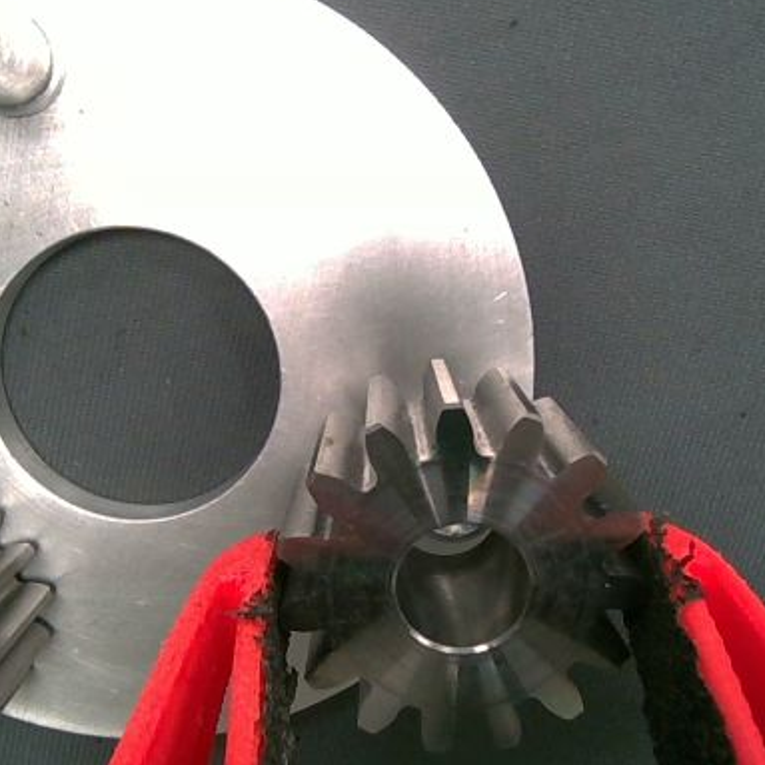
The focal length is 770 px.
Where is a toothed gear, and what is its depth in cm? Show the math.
Pixel: (450, 546)
Opposite edges: (288, 522), (636, 596)
Size in the image = sqrt((636 - 288)^2 + (596 - 522)^2) = 356 px
Real size: about 4.0 cm
Distance from the camera = focal length * real size / size in the image = 770 * 4.0 / 356 = 8.7 cm
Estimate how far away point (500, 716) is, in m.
0.089
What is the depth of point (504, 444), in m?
0.084
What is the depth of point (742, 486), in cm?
14.5
